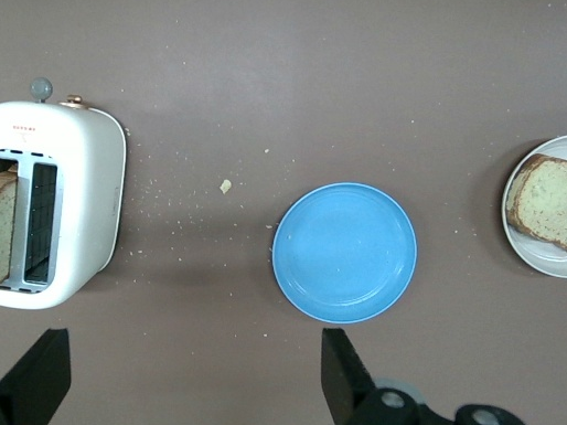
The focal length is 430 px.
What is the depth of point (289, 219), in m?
0.59
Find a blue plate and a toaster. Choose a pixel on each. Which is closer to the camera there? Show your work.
Blue plate: pixel (344, 251), depth ~ 60.1 cm
Toaster: pixel (64, 146), depth ~ 43.8 cm
Depths: 43.8 < 60.1
Answer: toaster
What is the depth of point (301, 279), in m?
0.60
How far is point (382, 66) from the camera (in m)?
0.58
